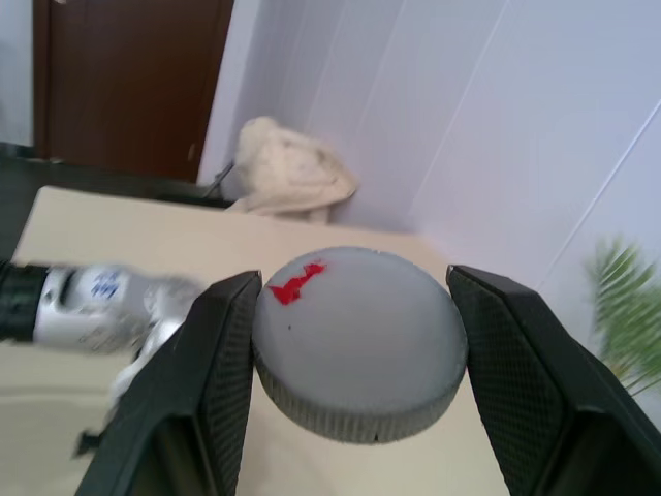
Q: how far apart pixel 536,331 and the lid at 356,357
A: 34 millimetres
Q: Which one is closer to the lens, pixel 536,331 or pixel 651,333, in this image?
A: pixel 536,331
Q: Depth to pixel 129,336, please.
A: 293 millimetres
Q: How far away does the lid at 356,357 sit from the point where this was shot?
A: 83 millimetres
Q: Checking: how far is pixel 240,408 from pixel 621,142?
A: 799 millimetres
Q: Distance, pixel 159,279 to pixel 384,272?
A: 257 millimetres
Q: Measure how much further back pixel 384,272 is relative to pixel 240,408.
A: 26 millimetres
